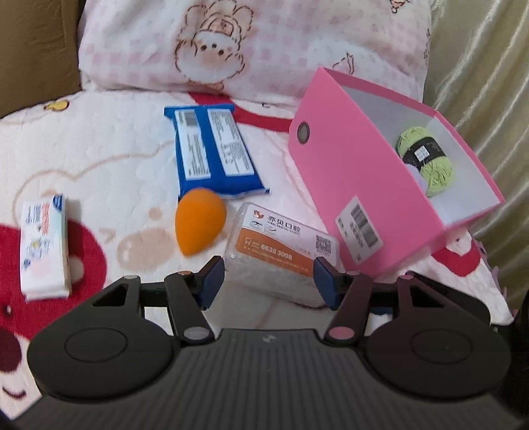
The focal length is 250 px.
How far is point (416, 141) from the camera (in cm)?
33.2
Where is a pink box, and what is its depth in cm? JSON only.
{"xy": [353, 120], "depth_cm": 19.1}
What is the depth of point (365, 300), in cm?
7.6
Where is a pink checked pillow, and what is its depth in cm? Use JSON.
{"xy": [250, 50], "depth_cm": 28.0}
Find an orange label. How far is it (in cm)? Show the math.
Pixel: (254, 244)
Endpoints: (272, 264), (280, 242)
Span in pixels = √((280 - 272)² + (264 - 242)²) = 23 px
Physical span ≈ 1.6 cm
Distance = focal length × physical span / span in pixels = 250 × 1.6 / 23 = 17.4 cm
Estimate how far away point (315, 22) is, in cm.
28.2
